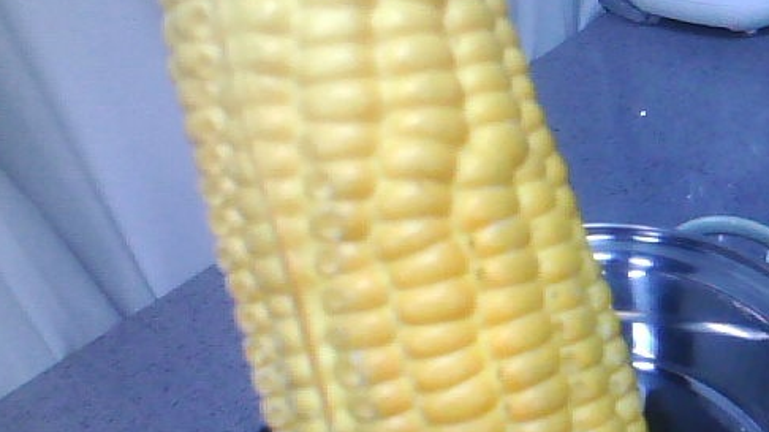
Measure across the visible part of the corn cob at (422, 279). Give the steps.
Real size ≈ 4.3 cm
Edge pixels: (243, 332), (583, 233)
Size in pixels = √((583 - 243)² + (332 - 233)²) = 354 px
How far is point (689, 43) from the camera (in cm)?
79.9
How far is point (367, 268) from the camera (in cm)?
8.3
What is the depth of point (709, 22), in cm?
79.1
